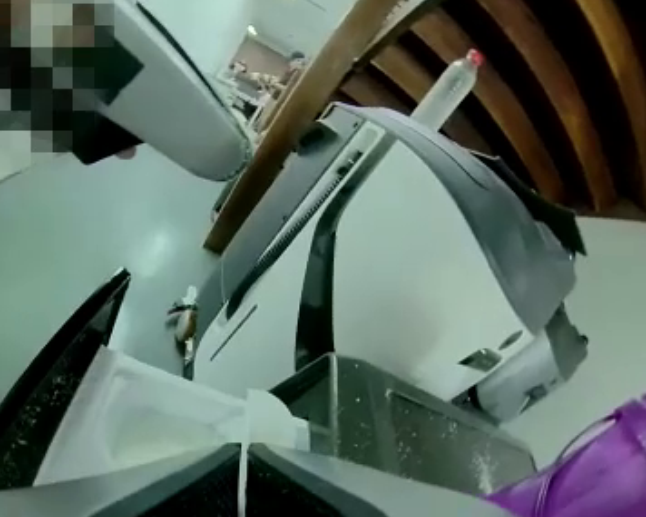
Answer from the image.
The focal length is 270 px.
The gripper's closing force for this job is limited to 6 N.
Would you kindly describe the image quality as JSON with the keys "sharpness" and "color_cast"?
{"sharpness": "somewhat soft", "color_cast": "greenish"}
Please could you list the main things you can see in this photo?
In view are a large white and grey machine, a bottle, a dark grey open container, a purple item, curved wooden slats, and part of a white and black device at the upper left.
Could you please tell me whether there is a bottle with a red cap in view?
Yes, there is a clear bottle with a red cap near the top of the photo.
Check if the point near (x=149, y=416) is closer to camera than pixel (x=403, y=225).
Yes.
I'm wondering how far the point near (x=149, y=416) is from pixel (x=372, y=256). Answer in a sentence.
Pixel (x=372, y=256) and the point near (x=149, y=416) sit about 37.7 cm from each other.
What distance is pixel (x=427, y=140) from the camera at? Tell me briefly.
Measured from the camera, pixel (x=427, y=140) is 45.5 cm away.
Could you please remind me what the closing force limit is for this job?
The closing force limit is 6 N.
